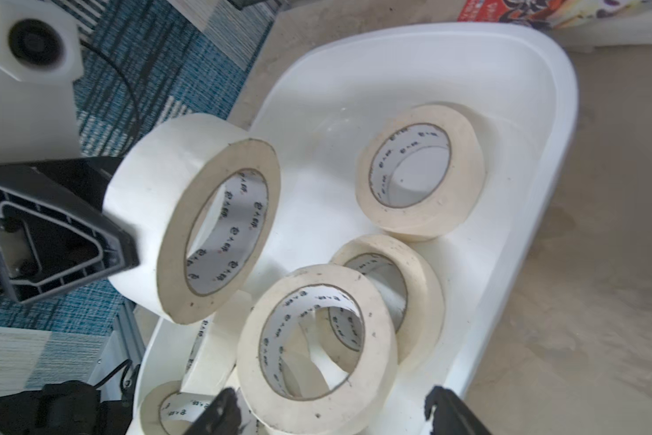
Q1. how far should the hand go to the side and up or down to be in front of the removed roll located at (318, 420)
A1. Left by 1.1 centimeters; down by 8.8 centimeters

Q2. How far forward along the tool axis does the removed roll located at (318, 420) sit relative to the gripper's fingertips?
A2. Approximately 5.5 centimeters

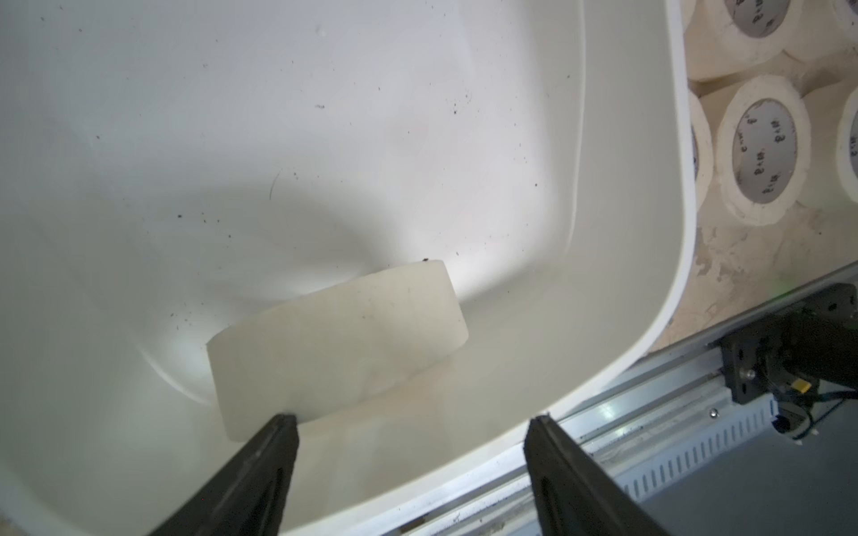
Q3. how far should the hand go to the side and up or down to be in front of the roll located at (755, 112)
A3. Right by 29.1 centimeters; up by 7.8 centimeters

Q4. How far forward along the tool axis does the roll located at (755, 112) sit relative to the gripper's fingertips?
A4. Approximately 22.0 centimeters

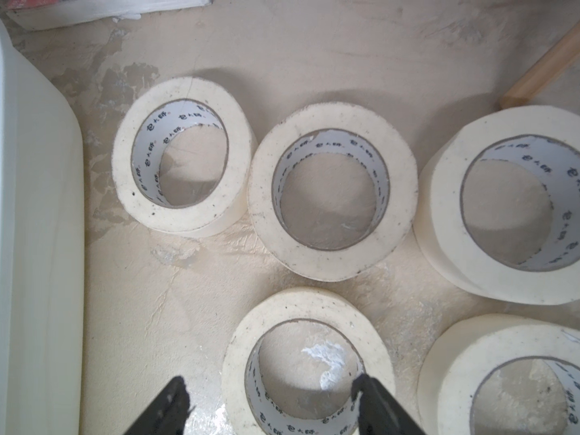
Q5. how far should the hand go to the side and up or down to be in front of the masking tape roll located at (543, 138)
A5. Right by 16.9 centimeters; up by 6.4 centimeters

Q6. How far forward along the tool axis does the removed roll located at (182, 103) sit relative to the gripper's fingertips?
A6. Approximately 17.6 centimeters

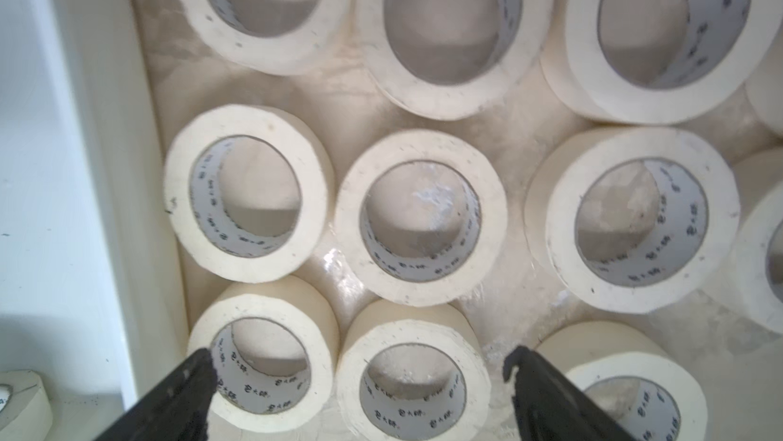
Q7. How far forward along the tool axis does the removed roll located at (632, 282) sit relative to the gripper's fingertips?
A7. Approximately 11.0 centimeters

